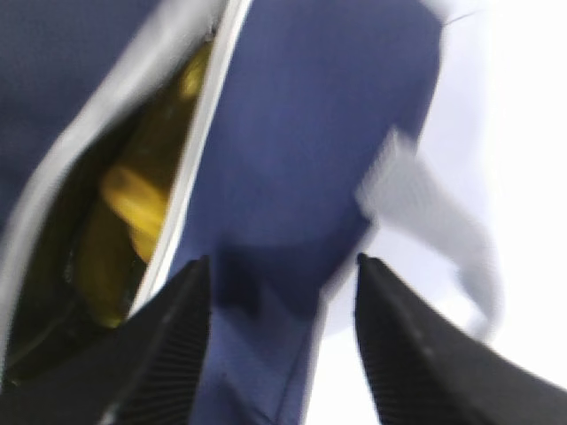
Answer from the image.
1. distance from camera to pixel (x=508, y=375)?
about 6.8 cm
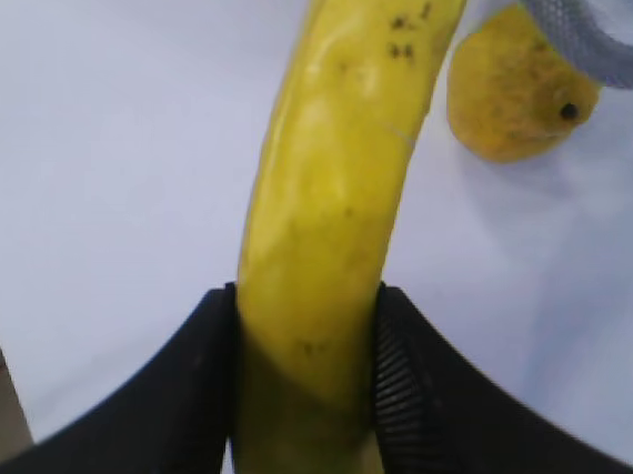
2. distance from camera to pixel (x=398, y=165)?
about 10.8 cm
